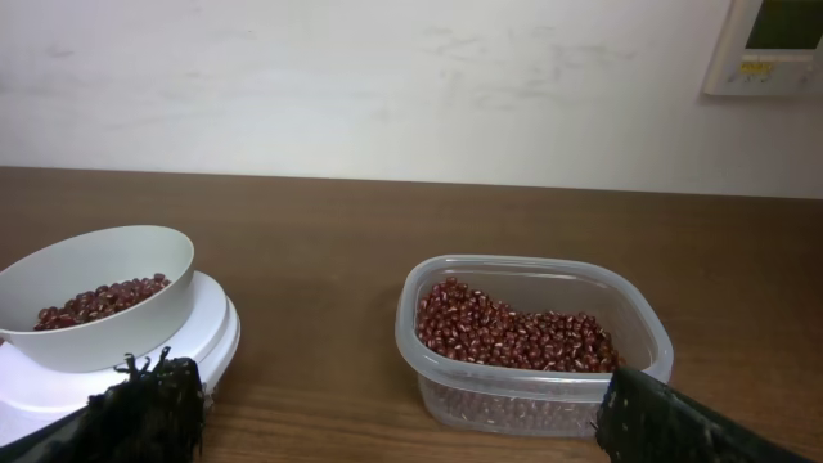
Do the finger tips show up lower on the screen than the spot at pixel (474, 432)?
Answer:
No.
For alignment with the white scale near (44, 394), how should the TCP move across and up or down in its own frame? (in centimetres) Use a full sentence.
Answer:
The in-plane displacement from the gripper axis to the white scale near (44, 394) amounts to 22.1 cm left and 12.3 cm down.
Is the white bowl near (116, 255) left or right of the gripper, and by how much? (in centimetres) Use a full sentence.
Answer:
The lateral shift required before the jaws line up with the white bowl near (116, 255) is 23.1 cm left.
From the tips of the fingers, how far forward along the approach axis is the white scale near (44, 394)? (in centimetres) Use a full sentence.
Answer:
The forward offset of the white scale near (44, 394) from the gripper's fingertips along the approach axis is 11.3 cm.
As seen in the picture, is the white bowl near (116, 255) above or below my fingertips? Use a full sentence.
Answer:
The white bowl near (116, 255) appears above the fingertips in the picture.
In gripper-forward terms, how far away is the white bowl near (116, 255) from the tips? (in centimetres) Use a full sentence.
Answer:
Looking down the gripper's axis, the fingertips are behind the white bowl near (116, 255) by 21.5 cm.
